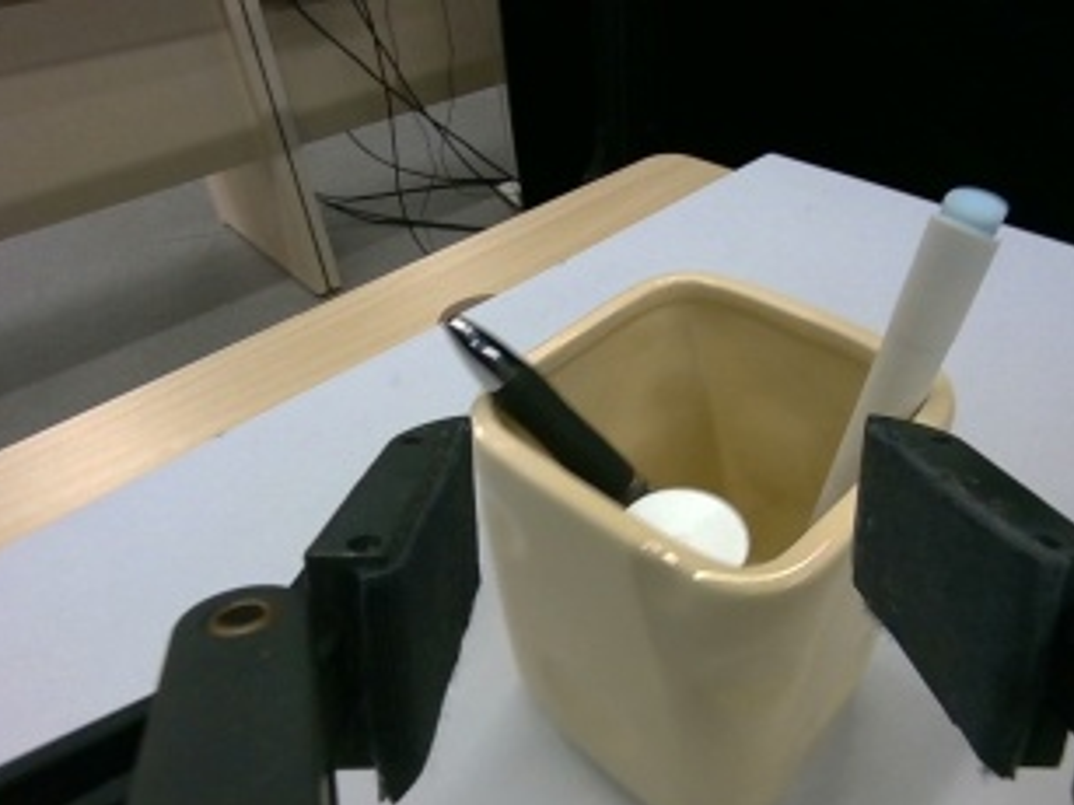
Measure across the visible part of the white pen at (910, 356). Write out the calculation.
Real size ≈ 1.2 cm
Edges: (881, 345), (940, 369)
Size in pixels = √((940 − 881)² + (369 − 345)²) = 64 px
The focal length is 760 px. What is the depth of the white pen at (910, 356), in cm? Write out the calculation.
Distance from the camera = focal length × real size / size in pixels = 760 × 1.2 / 64 = 14.2 cm
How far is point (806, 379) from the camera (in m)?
0.190
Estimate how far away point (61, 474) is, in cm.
34.4
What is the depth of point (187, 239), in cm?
202.5
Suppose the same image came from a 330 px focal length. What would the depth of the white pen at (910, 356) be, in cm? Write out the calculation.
Distance from the camera = focal length × real size / size in pixels = 330 × 1.2 / 64 = 6.2 cm
